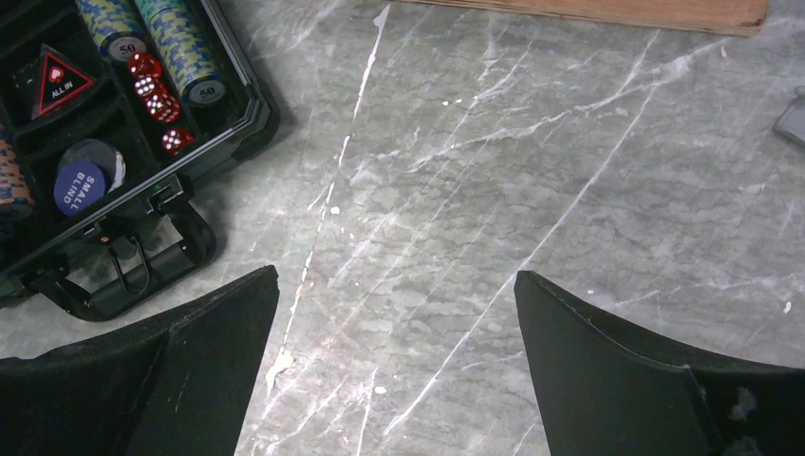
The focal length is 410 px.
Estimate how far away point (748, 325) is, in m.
0.283
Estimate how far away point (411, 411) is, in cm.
30.8
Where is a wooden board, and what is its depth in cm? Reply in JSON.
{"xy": [736, 21], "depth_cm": 29.3}
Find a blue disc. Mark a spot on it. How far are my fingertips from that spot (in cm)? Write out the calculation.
Where the fingertips would meet: pixel (393, 278), depth ≈ 14.9 cm
Blue disc: pixel (79, 189), depth ≈ 33.8 cm
Forward = object depth − fingertip depth = 33.8 − 14.9 = 18.9 cm
Right of the fingertips ≈ -26.9 cm
Down from the fingertips ≈ -4.9 cm
Straight-line distance = √(forward² + right² + down²) = √(18.9² + (-26.9)² + (-4.9)²) = 33.2 cm
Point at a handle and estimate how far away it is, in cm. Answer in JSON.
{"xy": [185, 256], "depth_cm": 32.2}
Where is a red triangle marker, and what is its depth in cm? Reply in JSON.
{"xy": [65, 81], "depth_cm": 35.8}
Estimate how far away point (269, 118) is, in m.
0.309
